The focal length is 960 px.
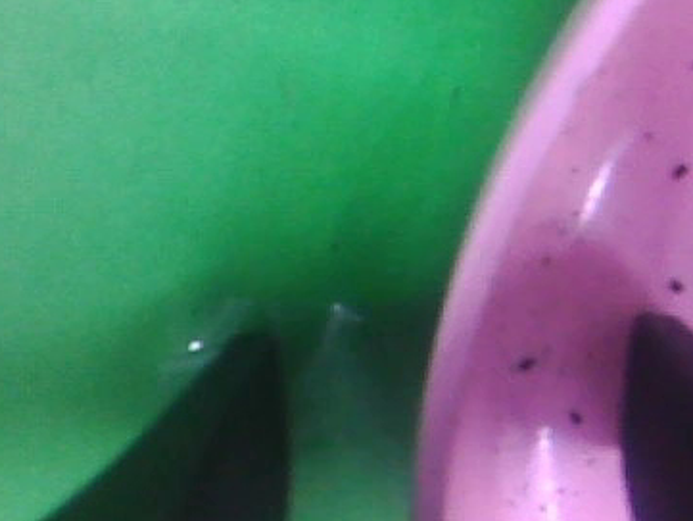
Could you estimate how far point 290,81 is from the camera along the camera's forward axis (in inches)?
4.42

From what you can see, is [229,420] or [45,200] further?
[45,200]

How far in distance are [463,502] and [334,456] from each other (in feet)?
0.08

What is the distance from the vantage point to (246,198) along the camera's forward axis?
0.388 ft

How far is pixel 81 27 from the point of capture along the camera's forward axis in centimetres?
11.1

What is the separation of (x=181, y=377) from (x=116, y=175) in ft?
0.09

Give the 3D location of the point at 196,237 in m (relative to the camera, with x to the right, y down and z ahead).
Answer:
(-0.018, -0.003, 0.120)

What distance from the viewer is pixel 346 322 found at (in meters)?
0.12

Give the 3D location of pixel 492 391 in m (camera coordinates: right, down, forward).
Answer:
(0.017, 0.015, 0.110)

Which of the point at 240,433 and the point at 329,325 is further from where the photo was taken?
the point at 329,325

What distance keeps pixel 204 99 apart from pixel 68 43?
0.02m

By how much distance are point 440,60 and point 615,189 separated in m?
0.03

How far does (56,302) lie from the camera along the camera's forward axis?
0.404 ft

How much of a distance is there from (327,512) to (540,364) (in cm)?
4.0

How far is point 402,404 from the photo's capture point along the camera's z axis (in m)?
0.13

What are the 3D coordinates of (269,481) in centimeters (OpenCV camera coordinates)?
(-0.8, 2.3, 10.6)

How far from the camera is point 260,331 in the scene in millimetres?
124

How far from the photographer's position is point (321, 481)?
0.433 ft

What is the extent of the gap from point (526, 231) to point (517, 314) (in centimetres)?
1.0

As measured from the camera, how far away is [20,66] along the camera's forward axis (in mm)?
113
